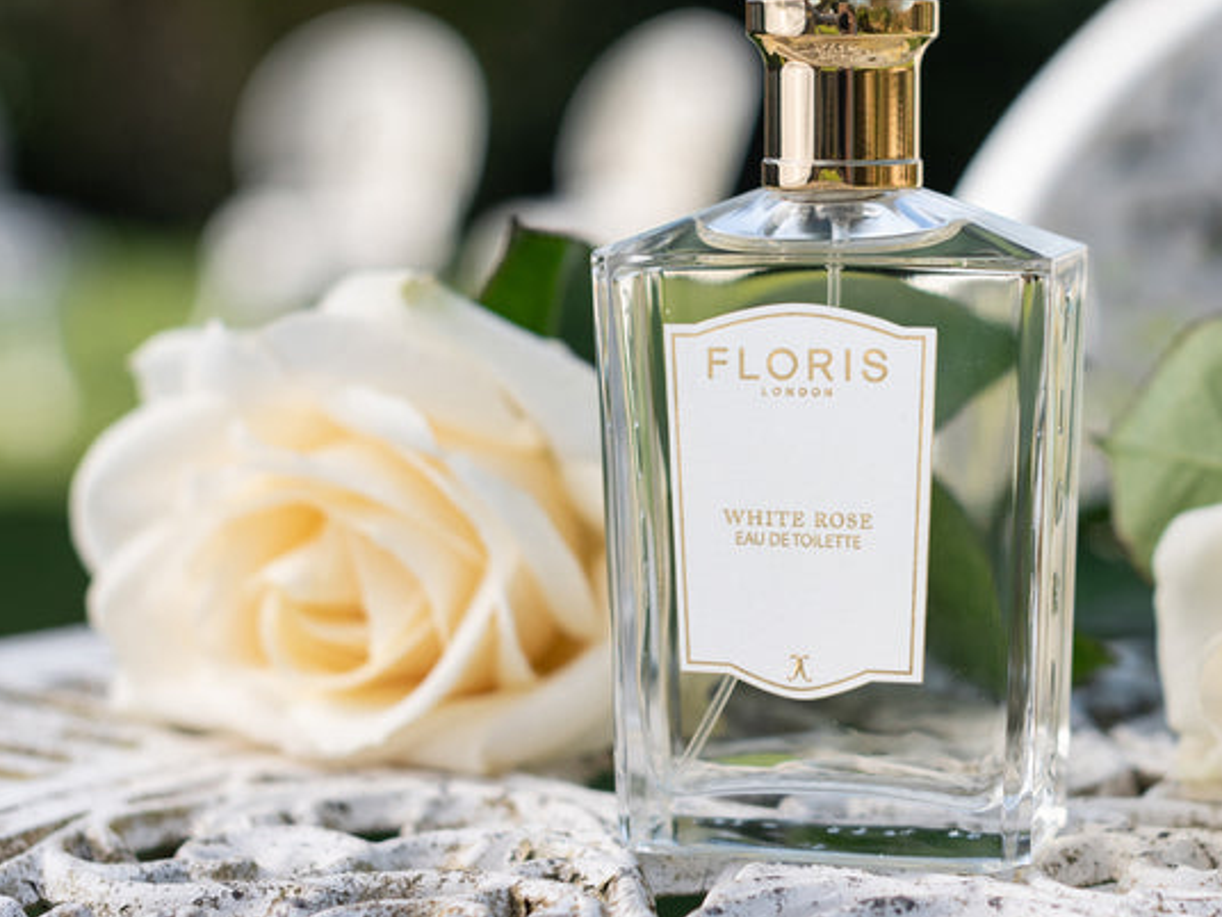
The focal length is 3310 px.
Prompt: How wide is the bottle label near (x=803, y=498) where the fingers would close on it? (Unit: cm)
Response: 4.2 centimetres

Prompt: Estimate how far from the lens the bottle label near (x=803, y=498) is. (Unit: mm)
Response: 536 millimetres

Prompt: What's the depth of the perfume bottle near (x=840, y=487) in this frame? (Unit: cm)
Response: 53.4 centimetres

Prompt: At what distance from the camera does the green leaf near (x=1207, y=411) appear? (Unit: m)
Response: 0.567 metres

